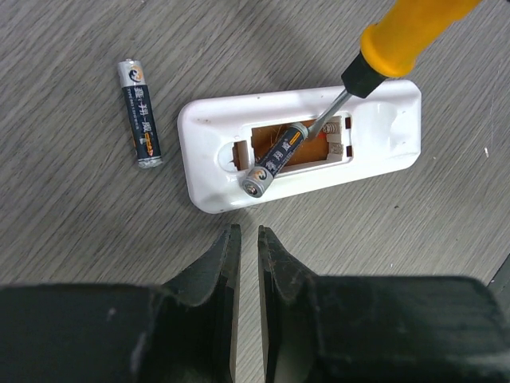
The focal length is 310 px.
Compared with panning right, does panning the camera left carry less or more chance of the battery located at x=133, y=84 blocking the middle of the view?
Answer:
More
Would turning the camera left swing it away from or toward the battery located at x=133, y=84?
Answer:
Toward
